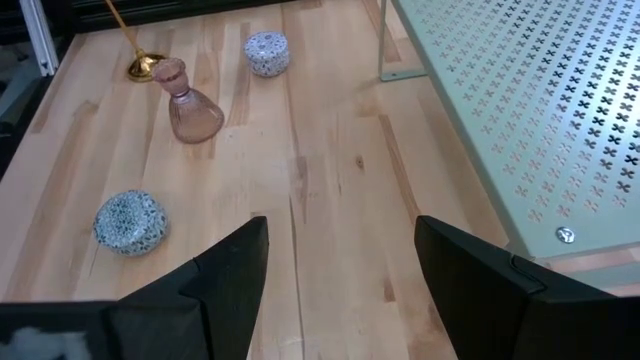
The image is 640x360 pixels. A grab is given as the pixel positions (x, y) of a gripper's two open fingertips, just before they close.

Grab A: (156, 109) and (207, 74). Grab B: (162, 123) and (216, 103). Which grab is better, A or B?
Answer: A

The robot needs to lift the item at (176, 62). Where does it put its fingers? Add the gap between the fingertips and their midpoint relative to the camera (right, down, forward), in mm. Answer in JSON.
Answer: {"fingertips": [[150, 96], [206, 81]], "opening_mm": 67, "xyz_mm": [-164, -106, 377]}

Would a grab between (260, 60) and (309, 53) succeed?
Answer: No

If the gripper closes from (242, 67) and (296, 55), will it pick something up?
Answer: Yes

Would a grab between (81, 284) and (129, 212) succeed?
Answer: No

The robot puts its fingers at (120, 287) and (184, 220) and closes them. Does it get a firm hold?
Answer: No

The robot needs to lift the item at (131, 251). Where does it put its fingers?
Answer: [[108, 262], [169, 199]]

